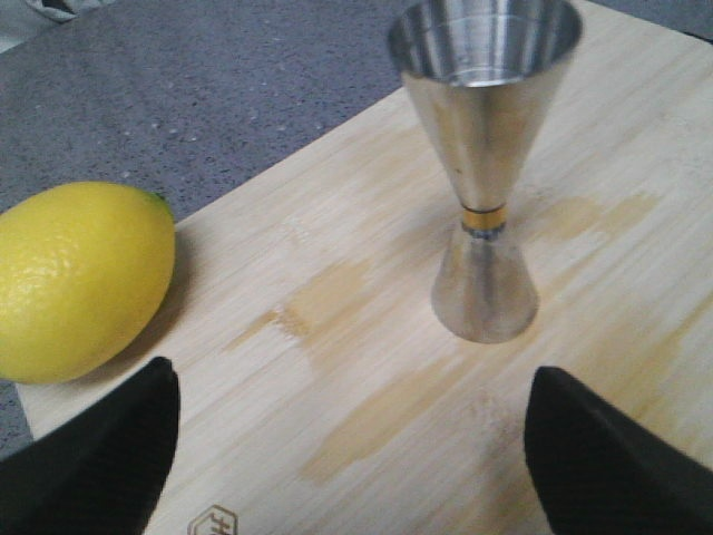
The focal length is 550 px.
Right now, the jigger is 0.10 meters from the gripper tips.
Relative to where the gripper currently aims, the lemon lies 0.09 meters left and 0.00 meters up.
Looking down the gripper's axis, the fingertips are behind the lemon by 0.08 meters.
